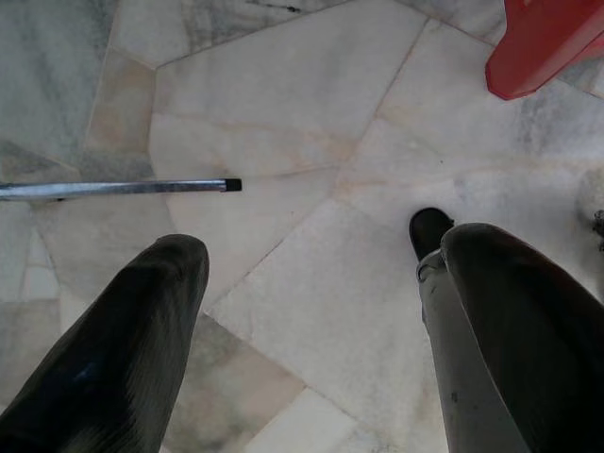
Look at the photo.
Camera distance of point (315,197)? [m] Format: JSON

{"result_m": 0.646}

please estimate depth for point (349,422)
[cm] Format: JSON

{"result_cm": 66.6}

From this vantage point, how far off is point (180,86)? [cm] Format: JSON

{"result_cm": 68.0}

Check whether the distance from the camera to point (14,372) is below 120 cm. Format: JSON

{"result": true}

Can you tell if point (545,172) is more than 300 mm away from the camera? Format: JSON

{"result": true}

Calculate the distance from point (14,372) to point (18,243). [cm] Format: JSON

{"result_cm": 29.3}

